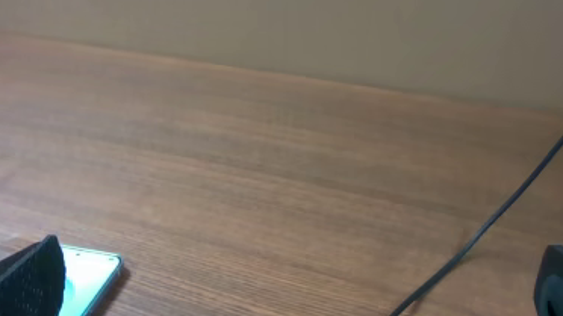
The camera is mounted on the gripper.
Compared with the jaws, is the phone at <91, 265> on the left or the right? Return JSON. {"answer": "left"}
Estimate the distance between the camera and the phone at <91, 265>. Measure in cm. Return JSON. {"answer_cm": 33}
